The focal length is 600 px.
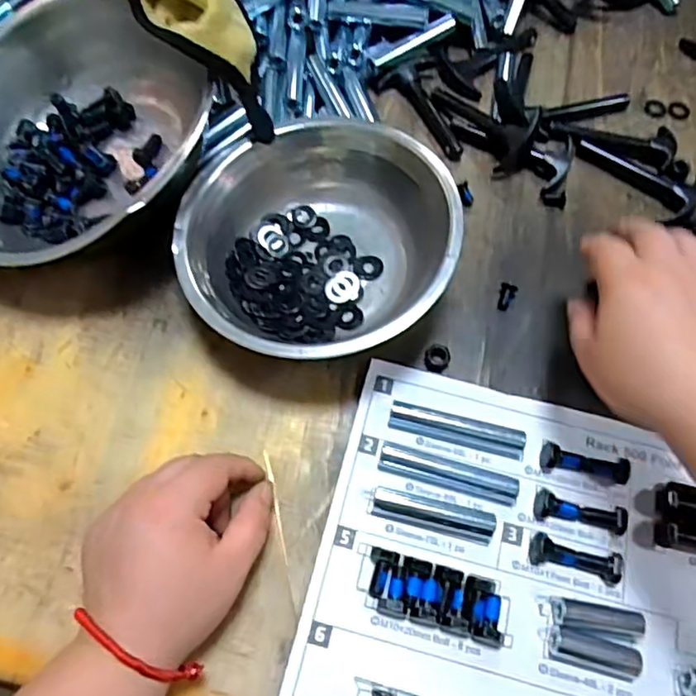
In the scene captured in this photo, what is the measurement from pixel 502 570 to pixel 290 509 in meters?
0.134

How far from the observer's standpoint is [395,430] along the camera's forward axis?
0.391 meters

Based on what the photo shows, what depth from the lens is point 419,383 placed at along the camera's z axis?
40.8 cm

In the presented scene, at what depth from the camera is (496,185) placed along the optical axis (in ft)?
1.602

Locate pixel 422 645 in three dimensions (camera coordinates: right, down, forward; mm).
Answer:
(43, 171, 342)

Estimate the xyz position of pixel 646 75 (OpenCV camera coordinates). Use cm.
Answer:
(27.2, -24.8, 54.3)

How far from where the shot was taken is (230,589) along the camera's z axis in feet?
1.059

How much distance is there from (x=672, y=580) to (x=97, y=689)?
327 mm

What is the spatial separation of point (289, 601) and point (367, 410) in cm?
12.7

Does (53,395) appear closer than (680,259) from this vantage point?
No

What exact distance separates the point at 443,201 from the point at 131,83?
11.18 inches

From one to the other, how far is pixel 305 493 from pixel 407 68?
0.368 m

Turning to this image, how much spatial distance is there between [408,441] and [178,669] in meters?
0.185

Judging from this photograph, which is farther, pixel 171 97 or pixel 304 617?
pixel 171 97

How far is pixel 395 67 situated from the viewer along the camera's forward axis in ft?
1.690

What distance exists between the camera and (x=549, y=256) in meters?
0.460

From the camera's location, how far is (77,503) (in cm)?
37.5

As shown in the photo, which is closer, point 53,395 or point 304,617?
point 304,617

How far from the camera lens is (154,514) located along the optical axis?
0.307 meters

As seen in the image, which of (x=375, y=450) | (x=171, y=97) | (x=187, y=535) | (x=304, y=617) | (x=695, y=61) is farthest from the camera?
(x=695, y=61)

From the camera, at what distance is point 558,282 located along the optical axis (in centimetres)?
45.2

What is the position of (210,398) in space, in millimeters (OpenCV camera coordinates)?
(-93, 34, 405)

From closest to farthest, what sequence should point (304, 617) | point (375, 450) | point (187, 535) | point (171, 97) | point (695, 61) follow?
point (187, 535), point (304, 617), point (375, 450), point (171, 97), point (695, 61)
